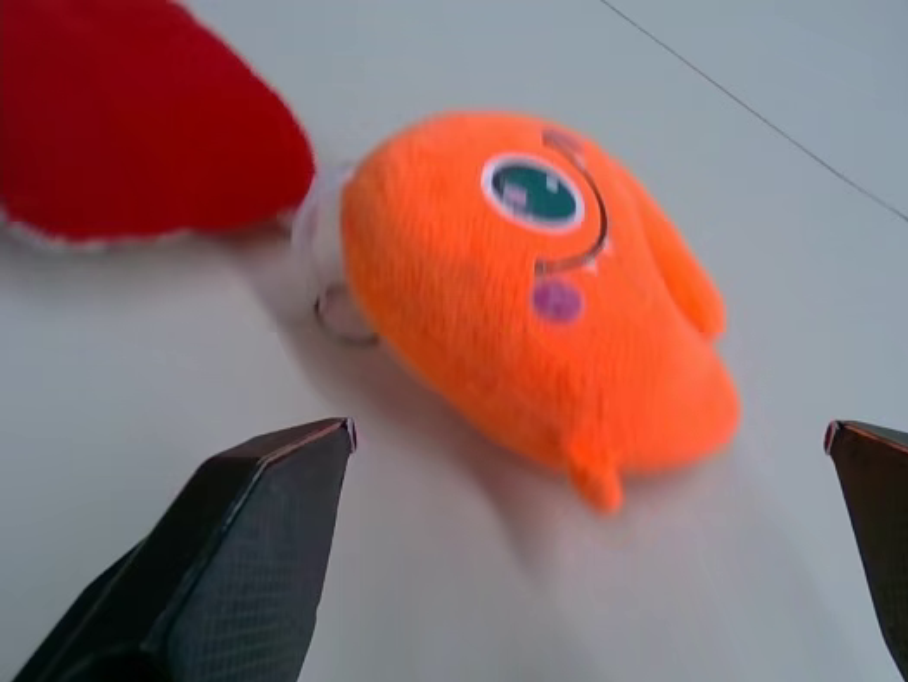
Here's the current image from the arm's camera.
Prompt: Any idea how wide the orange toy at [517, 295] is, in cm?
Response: about 10.2 cm

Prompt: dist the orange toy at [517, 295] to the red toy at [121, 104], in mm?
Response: about 92 mm

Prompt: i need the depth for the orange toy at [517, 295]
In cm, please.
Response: about 13.7 cm

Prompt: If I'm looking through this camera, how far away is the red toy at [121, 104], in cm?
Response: about 14.1 cm

